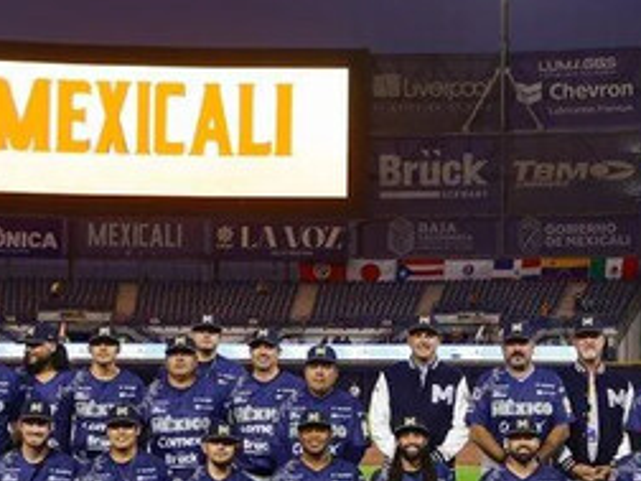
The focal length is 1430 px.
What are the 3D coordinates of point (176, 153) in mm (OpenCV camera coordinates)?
(-4112, -2482, 42238)

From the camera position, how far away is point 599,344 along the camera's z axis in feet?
36.8

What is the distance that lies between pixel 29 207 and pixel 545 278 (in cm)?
1684

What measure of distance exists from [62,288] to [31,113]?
455 inches

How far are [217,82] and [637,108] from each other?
41.7 ft

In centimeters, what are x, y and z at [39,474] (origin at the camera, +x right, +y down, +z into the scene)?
(-204, 172, 1063)

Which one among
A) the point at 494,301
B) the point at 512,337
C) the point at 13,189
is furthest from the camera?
the point at 494,301

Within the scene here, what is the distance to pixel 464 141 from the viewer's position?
145 feet

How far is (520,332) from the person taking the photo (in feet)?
35.8

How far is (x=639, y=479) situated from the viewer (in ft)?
32.3

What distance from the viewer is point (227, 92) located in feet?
138

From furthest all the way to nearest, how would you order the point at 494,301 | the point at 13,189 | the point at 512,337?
the point at 494,301, the point at 13,189, the point at 512,337

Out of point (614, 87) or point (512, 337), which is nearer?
point (512, 337)

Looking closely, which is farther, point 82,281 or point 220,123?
point 82,281

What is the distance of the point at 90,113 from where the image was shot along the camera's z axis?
139 ft

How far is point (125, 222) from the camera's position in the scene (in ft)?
150

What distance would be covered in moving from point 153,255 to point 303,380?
1346 inches

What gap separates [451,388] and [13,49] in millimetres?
33007

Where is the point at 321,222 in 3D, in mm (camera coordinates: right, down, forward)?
(66, -525, 43325)

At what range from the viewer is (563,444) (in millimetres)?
10833

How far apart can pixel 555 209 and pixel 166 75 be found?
492 inches

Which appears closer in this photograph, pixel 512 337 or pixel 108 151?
pixel 512 337

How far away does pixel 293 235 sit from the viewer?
45506 mm
